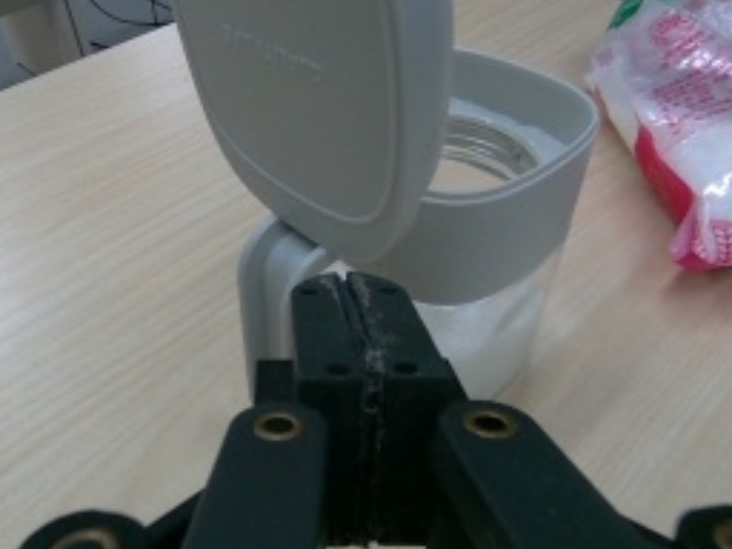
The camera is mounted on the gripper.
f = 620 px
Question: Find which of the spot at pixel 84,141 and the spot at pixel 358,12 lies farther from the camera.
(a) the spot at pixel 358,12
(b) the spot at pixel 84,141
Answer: b

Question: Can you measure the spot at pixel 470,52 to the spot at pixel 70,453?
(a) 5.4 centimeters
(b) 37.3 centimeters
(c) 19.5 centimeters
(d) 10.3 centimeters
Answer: c

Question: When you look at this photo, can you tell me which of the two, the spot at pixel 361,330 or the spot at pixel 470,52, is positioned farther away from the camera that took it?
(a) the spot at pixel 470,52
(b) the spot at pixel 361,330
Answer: a

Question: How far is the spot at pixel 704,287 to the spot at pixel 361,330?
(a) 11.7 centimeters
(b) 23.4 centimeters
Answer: b

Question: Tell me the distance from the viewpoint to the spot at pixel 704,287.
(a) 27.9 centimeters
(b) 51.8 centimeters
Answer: a

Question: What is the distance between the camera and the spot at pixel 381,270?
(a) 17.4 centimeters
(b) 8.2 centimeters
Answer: a

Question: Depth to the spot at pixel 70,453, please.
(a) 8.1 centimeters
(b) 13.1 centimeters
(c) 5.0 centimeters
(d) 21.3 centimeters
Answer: d

